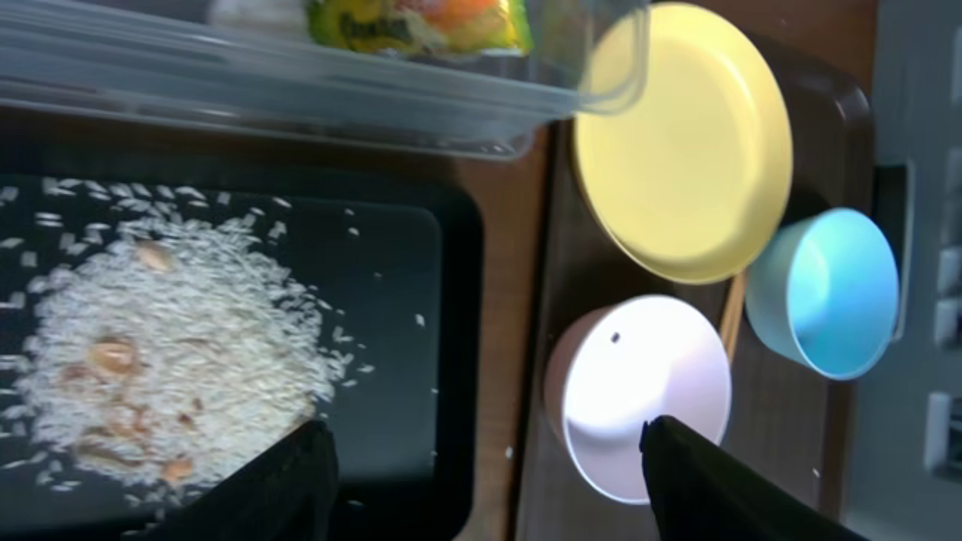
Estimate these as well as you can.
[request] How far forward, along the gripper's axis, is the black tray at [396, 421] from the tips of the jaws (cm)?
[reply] 13.8 cm along the approach axis.
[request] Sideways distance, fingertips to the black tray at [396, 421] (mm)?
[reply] About 49 mm left, I think.
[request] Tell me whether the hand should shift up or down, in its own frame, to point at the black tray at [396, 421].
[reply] Move down.
